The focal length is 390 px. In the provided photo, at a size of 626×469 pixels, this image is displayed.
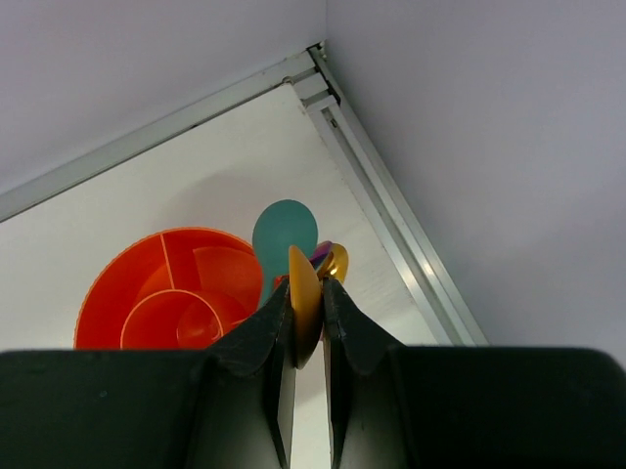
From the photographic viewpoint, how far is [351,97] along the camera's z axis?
402 millimetres

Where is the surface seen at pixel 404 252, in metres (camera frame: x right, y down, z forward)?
(0.092, 0.019, 0.374)

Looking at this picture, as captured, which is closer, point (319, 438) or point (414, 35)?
point (414, 35)

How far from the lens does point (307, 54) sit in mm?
411

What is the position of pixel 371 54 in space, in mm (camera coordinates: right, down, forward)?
(52, -150, 321)

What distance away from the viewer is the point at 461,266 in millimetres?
348

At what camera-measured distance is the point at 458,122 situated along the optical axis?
0.254 meters

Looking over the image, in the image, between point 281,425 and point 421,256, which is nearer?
point 281,425

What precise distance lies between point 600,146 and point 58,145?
0.410m

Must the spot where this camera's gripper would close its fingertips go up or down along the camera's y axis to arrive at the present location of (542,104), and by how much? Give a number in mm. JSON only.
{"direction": "up", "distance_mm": 83}

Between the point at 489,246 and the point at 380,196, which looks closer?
the point at 489,246

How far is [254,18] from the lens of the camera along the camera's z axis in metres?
0.333

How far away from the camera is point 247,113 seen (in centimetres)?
38.0

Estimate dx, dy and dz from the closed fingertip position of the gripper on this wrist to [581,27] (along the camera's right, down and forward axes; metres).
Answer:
(0.107, -0.101, 0.001)

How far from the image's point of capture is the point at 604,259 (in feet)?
0.637

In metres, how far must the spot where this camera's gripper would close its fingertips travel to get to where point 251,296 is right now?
0.177

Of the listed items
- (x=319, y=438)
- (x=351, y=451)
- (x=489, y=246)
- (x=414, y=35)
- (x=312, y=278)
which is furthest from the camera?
(x=319, y=438)

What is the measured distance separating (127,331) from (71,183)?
0.200 metres

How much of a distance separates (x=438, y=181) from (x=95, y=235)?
0.313m

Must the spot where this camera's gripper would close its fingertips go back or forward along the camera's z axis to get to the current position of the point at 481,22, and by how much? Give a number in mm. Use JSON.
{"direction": "forward", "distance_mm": 45}

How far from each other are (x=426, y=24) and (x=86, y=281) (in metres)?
0.347

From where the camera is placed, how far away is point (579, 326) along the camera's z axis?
238 millimetres

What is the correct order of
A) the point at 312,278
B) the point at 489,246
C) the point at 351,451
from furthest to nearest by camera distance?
the point at 489,246 > the point at 312,278 > the point at 351,451

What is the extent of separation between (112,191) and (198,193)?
0.082 meters

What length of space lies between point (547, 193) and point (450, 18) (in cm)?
11.2

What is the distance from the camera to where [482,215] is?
0.917 feet

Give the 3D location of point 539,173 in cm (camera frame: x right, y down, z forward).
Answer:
(12.5, -3.2, 20.7)
